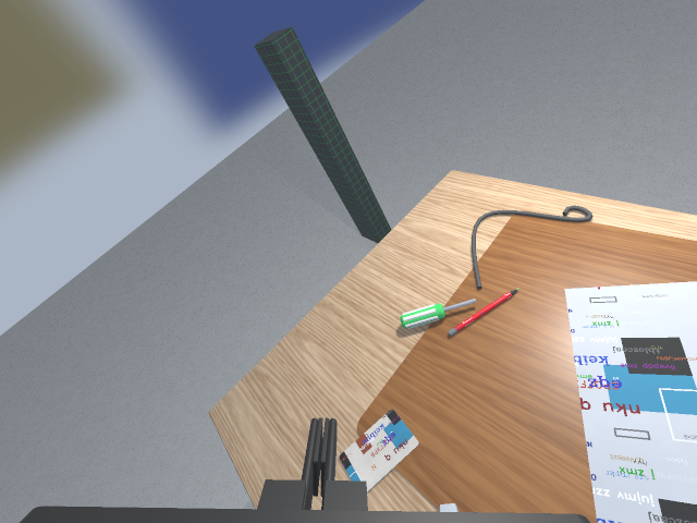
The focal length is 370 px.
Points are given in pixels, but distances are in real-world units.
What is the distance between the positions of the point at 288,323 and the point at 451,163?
1402 mm

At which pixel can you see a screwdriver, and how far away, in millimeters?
(428, 314), 501 millimeters

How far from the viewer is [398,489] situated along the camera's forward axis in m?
0.393

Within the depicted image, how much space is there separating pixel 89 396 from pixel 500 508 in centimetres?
273.3

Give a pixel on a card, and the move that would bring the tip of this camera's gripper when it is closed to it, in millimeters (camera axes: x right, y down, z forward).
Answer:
(378, 450), offset (45, 144, 266)

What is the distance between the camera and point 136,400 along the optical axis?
2.102 meters

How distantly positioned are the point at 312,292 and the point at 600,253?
1697 mm

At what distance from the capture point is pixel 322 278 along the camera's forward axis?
6.944ft

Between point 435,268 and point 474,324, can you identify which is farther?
point 435,268

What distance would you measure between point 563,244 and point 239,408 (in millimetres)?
527

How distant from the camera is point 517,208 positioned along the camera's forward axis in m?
0.589

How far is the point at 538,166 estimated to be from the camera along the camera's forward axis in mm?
1971

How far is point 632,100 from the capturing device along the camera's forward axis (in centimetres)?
199.8

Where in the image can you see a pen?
[481,313]

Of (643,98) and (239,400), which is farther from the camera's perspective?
(643,98)

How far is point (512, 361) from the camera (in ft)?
1.410

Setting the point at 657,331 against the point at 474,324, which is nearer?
the point at 657,331

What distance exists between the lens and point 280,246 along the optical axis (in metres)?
2.539

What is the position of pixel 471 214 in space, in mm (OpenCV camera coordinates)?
(209, -81, 627)

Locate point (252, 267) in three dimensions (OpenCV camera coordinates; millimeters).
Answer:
(-659, 41, 2517)
